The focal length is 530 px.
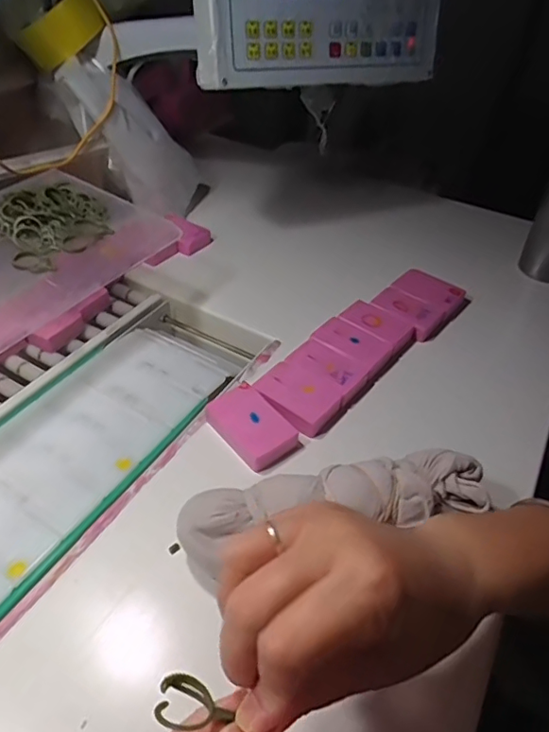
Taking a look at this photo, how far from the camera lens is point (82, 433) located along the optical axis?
0.422 meters

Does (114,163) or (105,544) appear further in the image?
(105,544)

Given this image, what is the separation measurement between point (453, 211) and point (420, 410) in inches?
15.31

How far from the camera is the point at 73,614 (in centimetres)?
73.9

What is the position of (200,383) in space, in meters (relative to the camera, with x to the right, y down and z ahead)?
(-0.065, 0.015, 0.468)

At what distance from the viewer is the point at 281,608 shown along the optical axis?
19.9 cm

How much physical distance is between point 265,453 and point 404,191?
597 mm

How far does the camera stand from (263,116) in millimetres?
1071

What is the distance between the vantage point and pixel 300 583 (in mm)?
203

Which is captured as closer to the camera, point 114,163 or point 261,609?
point 261,609

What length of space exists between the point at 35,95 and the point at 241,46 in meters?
0.315

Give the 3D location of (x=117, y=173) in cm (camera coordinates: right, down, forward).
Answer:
(-18.5, -22.6, 61.5)

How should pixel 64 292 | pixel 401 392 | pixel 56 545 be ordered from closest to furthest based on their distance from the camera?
pixel 56 545 < pixel 64 292 < pixel 401 392

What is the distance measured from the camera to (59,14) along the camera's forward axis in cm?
57.1

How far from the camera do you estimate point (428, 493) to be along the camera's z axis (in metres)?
0.352

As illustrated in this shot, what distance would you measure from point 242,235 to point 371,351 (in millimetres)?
415

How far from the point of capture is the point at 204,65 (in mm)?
477

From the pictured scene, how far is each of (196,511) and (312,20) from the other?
0.440m

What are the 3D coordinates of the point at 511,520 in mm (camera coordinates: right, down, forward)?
(127, 83, 288)

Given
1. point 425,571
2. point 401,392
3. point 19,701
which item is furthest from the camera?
point 19,701

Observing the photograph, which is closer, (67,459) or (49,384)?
(67,459)

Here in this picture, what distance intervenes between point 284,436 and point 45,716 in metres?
0.556

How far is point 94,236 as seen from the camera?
0.455m
